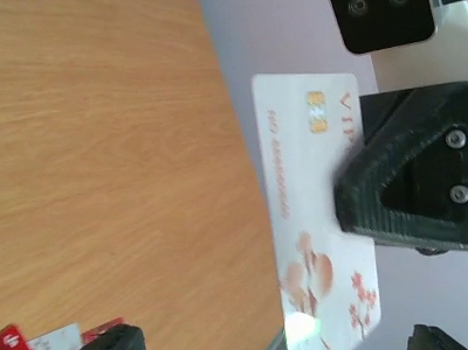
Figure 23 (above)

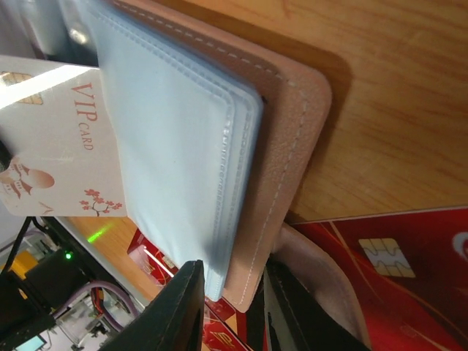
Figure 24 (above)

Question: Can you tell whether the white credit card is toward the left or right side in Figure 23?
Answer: Right

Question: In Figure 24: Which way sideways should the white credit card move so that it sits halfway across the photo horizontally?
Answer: Right

